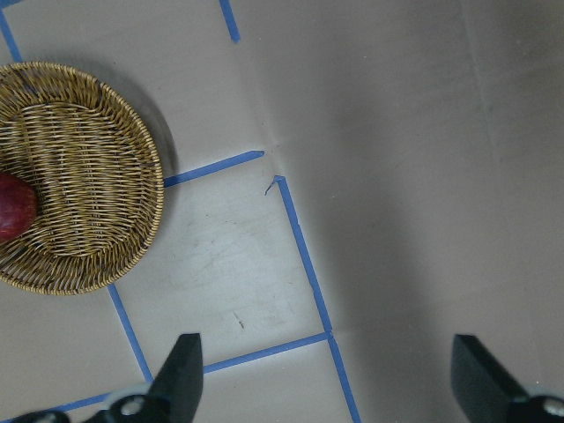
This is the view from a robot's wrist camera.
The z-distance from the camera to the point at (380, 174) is 468 millimeters.
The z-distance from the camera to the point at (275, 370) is 520 millimeters.
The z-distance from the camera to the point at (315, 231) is 483 millimeters.
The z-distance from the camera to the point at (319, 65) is 445 millimeters.
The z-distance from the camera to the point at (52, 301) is 507 millimeters.
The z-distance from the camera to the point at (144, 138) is 427 millimeters.
